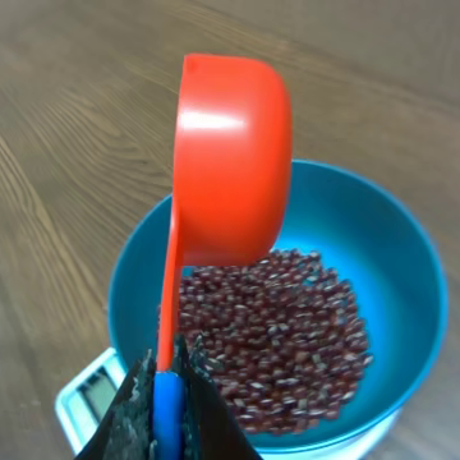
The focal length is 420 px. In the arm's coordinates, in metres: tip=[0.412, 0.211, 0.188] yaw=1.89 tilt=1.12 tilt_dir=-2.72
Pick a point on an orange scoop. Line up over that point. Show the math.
Orange scoop: pixel (233, 125)
Where the gripper would land: (179, 380)
Offset right in the image ≈ 0.019 m
Offset up in the image ≈ 0.050 m
Image right, in the arm's axes = (cos(yaw), sin(yaw)) = (cos(1.89), sin(1.89)) = (-0.314, 0.949)
Image up, in the arm's axes = (-sin(yaw), cos(yaw)) = (-0.949, -0.314)
Move = offset right × image right + offset up × image up = 0.019 × (-0.314, 0.949) + 0.050 × (-0.949, -0.314) = (-0.053, 0.002) m
Goal = tip + move = (0.412, 0.211) + (-0.053, 0.002) = (0.359, 0.213) m
Length of the move = √((-0.053)² + 0.002²) = 0.053 m
Lined up already (within 0.02 m)? 0.053 ≥ 0.02, so no
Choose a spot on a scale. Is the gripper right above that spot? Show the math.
Scale: pixel (86, 396)
Where the gripper would land: (179, 380)
Offset right in the image ≈ -0.105 m
Offset up in the image ≈ 0.057 m, ignoring height (the point only appears below the landing spot because of the viewpoint)
Image right, in the arm's axes = (cos(yaw), sin(yaw)) = (cos(1.89), sin(1.89)) = (-0.314, 0.949)
Image up, in the arm's axes = (-sin(yaw), cos(yaw)) = (-0.949, -0.314)
Move = offset right × image right + offset up × image up = -0.105 × (-0.314, 0.949) + 0.057 × (-0.949, -0.314) = (-0.021, -0.118) m
Goal = tip + move = (0.412, 0.211) + (-0.021, -0.118) = (0.391, 0.093) m
Length of the move = √((-0.021)² + (-0.118)²) = 0.120 m
Lined up (within 0.02 m)? 0.120 ≥ 0.02, so no
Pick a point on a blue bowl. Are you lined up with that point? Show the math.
Blue bowl: pixel (346, 221)
Where the gripper would land: (179, 380)
Offset right in the image ≈ 0.080 m
Offset up in the image ≈ 0.133 m
Image right, in the arm's axes = (cos(yaw), sin(yaw)) = (cos(1.89), sin(1.89)) = (-0.314, 0.949)
Image up, in the arm's axes = (-sin(yaw), cos(yaw)) = (-0.949, -0.314)
Move = offset right × image right + offset up × image up = 0.080 × (-0.314, 0.949) + 0.133 × (-0.949, -0.314) = (-0.151, 0.034) m
Goal = tip + move = (0.412, 0.211) + (-0.151, 0.034) = (0.261, 0.245) m
Length of the move = √((-0.151)² + 0.034²) = 0.155 m
Lined up (within 0.02 m)? 0.155 ≥ 0.02, so no
